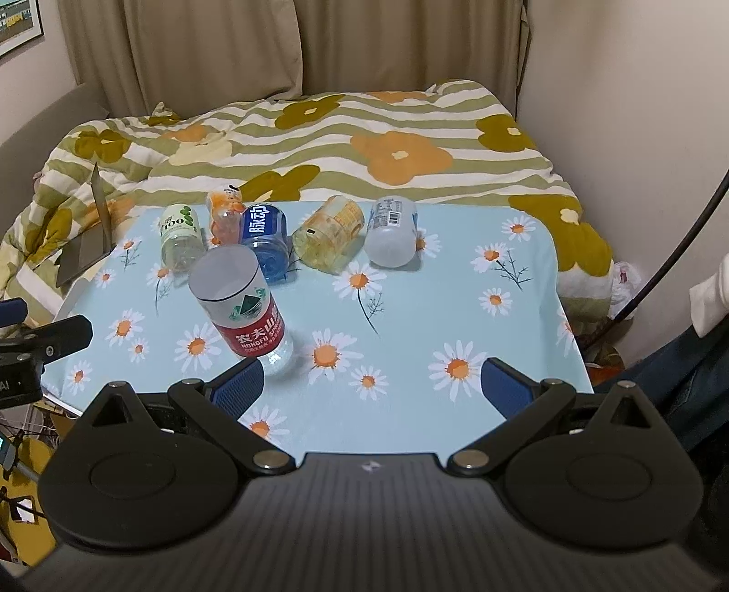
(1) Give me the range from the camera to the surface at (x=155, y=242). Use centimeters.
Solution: 46.9cm
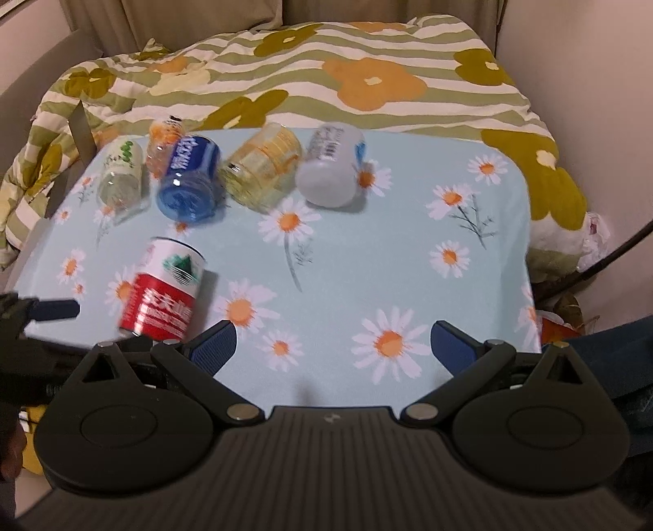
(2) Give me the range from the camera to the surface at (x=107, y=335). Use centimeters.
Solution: 25.4cm
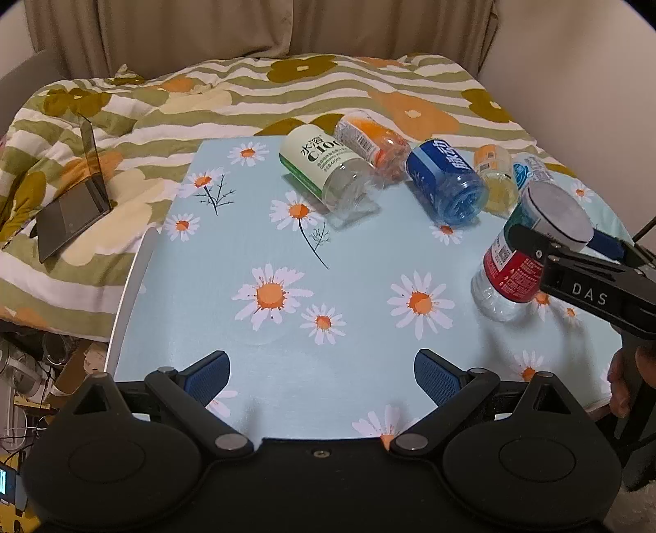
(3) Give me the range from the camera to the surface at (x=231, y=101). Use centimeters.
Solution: 78.9cm
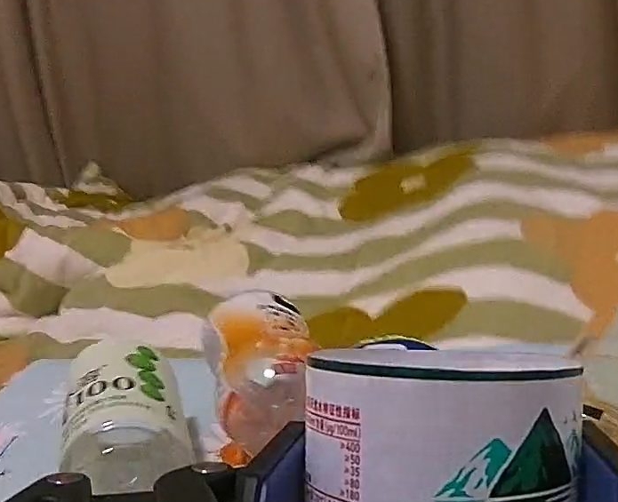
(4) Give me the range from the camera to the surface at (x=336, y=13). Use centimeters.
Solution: 125.8cm
